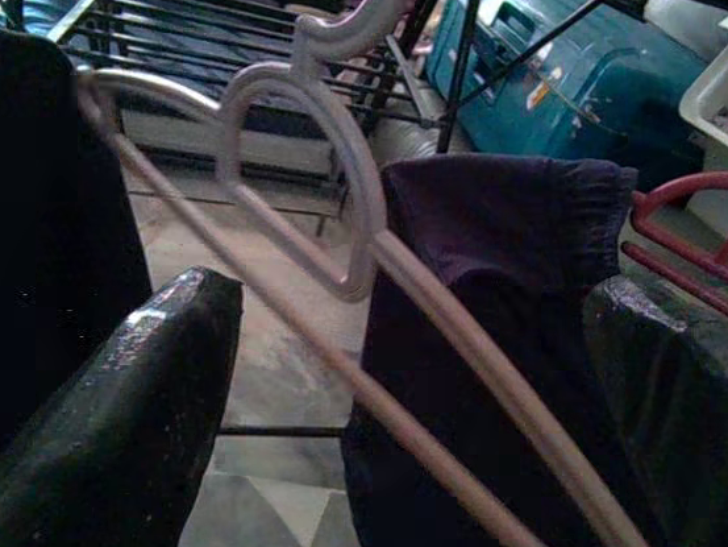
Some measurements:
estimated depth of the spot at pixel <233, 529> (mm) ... 788
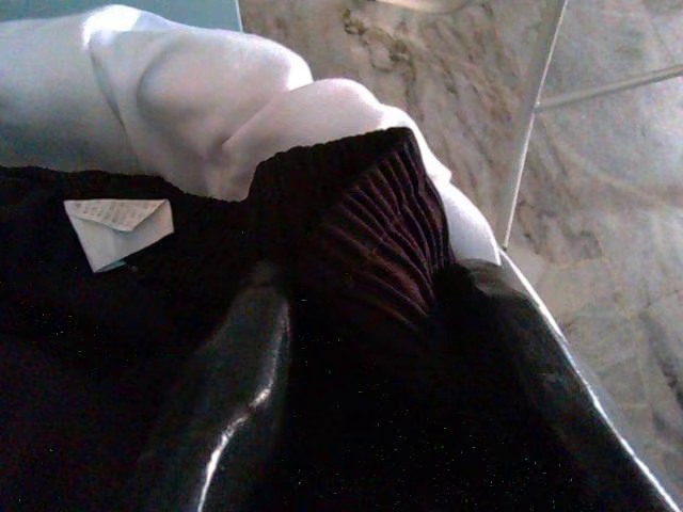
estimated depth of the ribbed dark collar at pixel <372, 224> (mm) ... 80
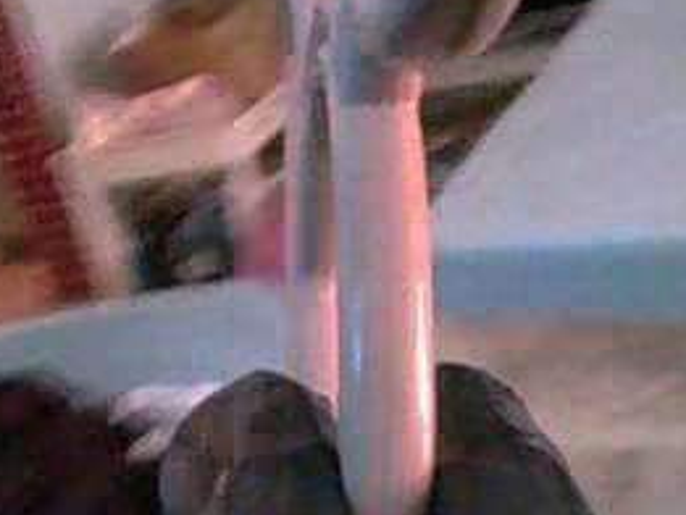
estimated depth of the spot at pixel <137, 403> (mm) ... 832
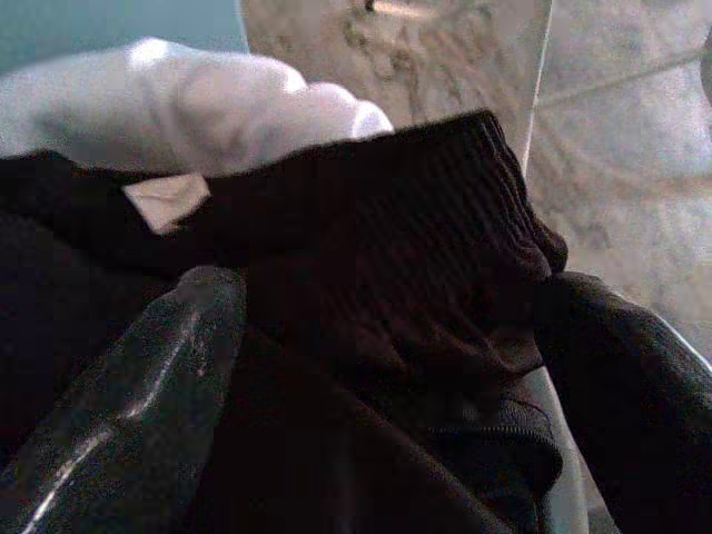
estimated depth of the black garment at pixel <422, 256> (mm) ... 108
